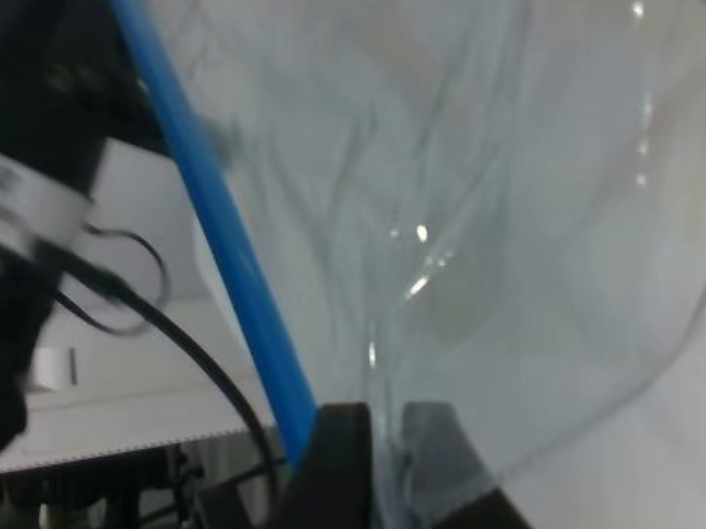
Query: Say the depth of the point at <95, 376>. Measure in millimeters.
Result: Approximately 1296mm.
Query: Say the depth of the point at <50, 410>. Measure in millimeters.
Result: Approximately 1290mm.
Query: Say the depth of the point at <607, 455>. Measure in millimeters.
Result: Approximately 268mm.
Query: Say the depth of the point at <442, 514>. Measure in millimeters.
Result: Approximately 90mm.
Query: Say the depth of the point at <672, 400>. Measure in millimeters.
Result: Approximately 239mm.
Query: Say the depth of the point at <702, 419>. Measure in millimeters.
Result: Approximately 232mm.
